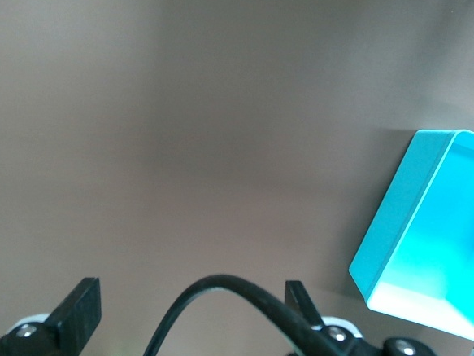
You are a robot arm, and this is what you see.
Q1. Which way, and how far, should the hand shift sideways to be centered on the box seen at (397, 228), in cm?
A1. 29.1 right

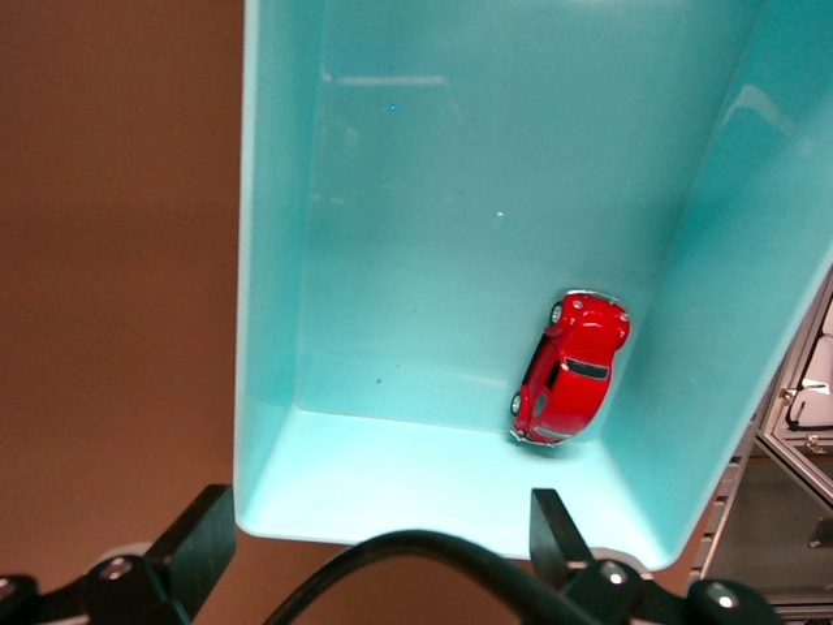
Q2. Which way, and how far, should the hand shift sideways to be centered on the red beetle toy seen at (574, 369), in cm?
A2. 10.4 right

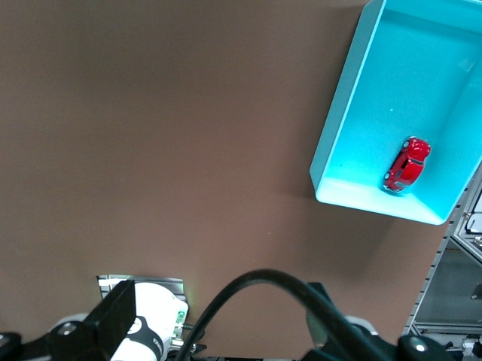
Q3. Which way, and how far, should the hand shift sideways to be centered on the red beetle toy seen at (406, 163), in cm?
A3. 29.3 right

